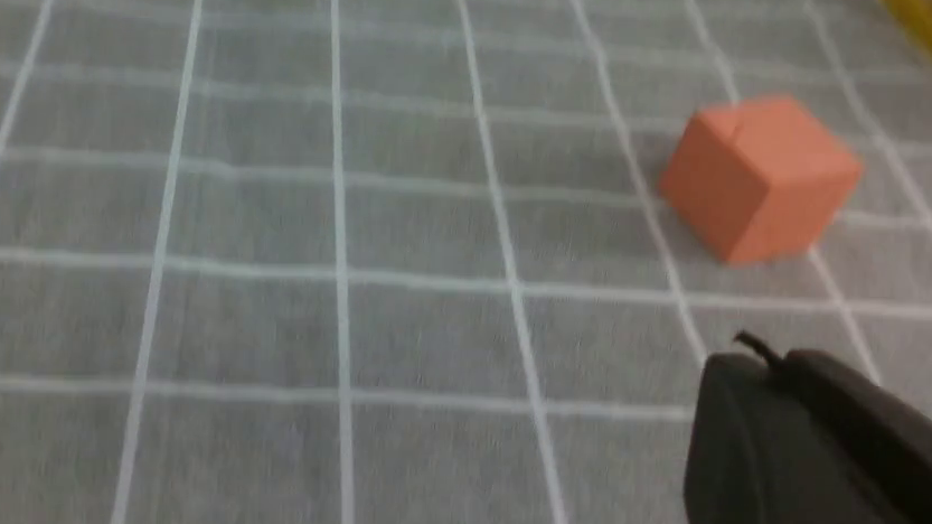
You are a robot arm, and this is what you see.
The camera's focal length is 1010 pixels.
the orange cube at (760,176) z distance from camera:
27.8 centimeters
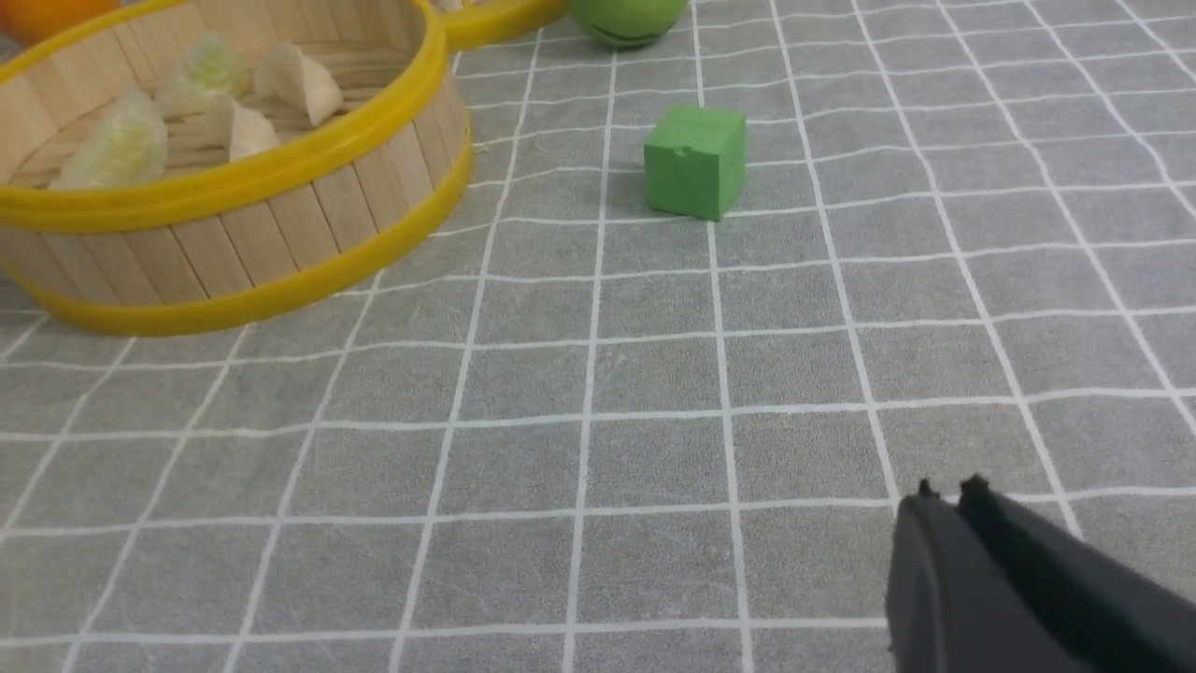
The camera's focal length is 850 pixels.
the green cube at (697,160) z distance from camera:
35.8 centimeters
